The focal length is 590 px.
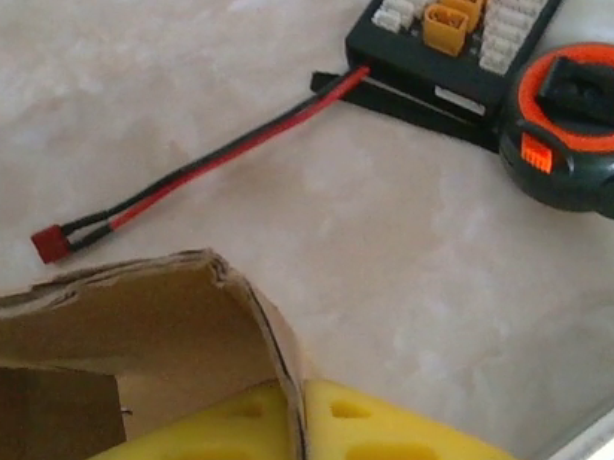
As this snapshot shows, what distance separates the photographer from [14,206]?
0.249 metres

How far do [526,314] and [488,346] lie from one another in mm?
18

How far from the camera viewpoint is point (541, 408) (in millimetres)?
198

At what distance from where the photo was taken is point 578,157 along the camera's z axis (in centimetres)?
18.2

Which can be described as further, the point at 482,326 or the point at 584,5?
the point at 584,5

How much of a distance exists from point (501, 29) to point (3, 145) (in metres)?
0.220

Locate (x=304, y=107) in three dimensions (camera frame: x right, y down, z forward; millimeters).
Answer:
(-1, -49, 233)

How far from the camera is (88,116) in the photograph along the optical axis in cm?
25.8

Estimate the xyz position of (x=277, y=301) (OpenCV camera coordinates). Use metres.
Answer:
(-0.011, 0.026, 0.221)

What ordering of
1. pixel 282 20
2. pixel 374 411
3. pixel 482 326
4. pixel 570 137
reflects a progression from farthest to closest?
pixel 282 20, pixel 482 326, pixel 570 137, pixel 374 411

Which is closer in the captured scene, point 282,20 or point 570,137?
point 570,137

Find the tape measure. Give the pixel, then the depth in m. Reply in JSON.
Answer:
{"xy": [593, 125], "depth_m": 0.185}

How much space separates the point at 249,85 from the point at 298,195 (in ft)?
0.188

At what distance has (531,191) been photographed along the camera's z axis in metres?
0.205

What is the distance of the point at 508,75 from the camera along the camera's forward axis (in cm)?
21.8

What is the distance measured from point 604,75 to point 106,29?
8.49 inches

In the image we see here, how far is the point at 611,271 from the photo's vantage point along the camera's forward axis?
0.209 metres

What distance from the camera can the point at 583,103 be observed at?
7.39 inches
